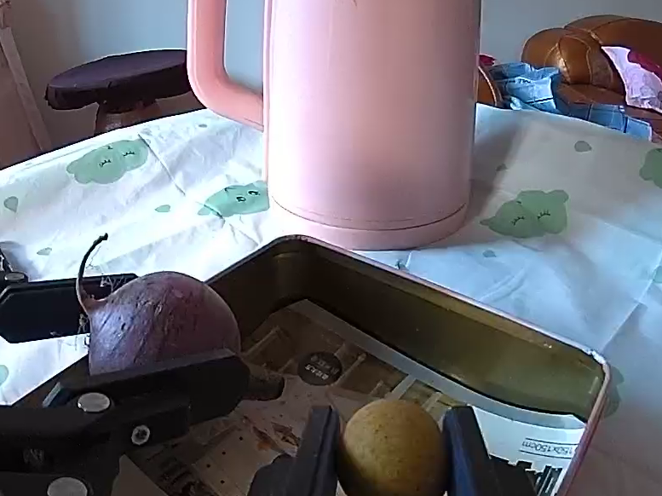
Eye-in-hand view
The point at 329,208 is 19 mm above the tabletop.
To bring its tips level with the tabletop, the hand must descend 55 mm.
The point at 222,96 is 72 mm above the tabletop.
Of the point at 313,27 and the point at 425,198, the point at 425,198 is lower.
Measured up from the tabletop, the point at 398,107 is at 82 mm.
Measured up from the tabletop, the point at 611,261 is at 0 mm.
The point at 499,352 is 27 mm above the tabletop.
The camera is 159 mm above the tabletop.
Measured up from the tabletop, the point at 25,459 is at 83 mm.
